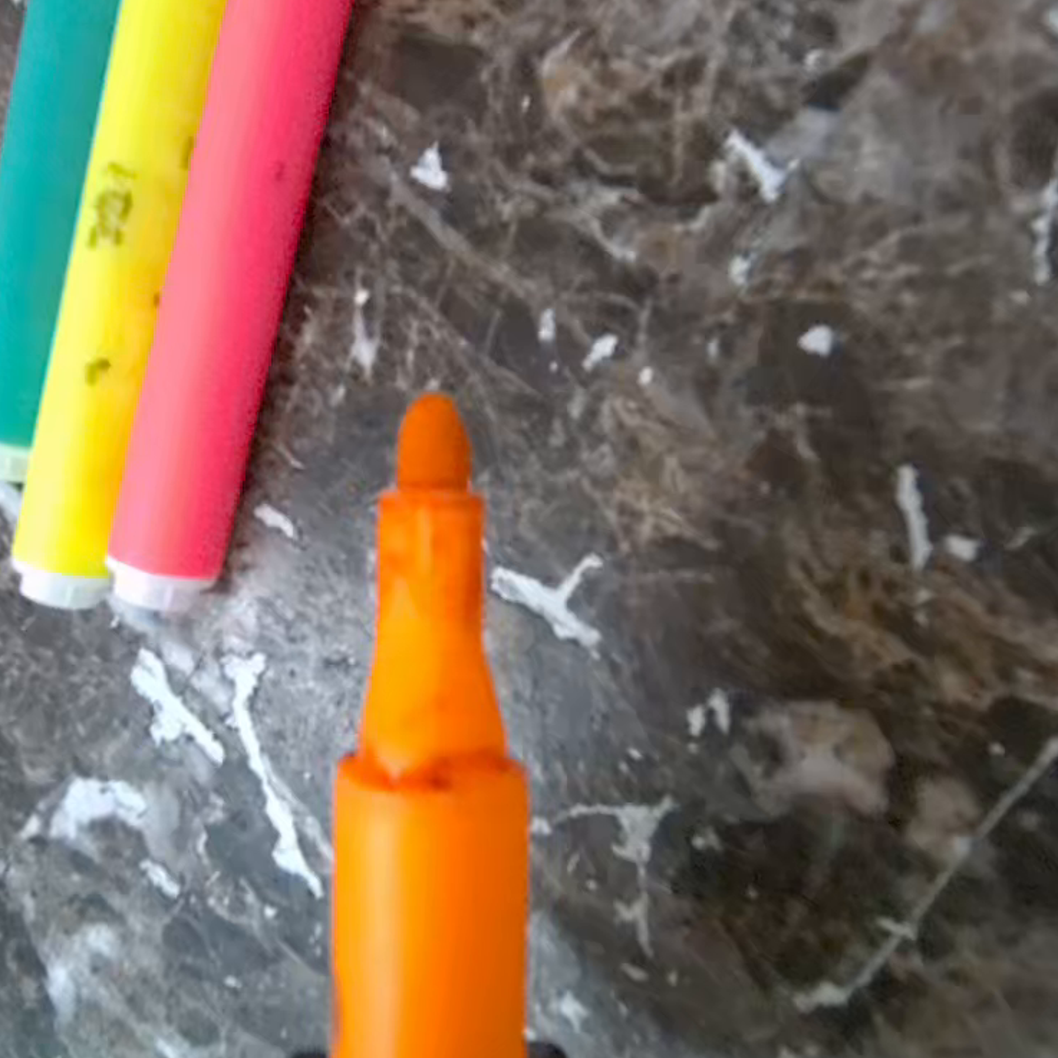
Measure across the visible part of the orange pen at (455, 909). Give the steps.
Actual size ≈ 1.5 cm
Edges: (332, 908), (526, 910)
Size in pixels = √((526 - 332)² + (910 - 908)²) = 194 px
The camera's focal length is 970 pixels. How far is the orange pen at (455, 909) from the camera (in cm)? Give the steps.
Depth = focal length × actual size / size in pixels = 970 × 1.5 / 194 = 7.5 cm
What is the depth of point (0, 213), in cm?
13.3
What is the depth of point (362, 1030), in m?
0.07
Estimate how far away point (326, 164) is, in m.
0.13
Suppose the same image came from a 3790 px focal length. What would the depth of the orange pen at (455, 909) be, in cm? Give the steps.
Depth = focal length × actual size / size in pixels = 3790 × 1.5 / 194 = 29.3 cm
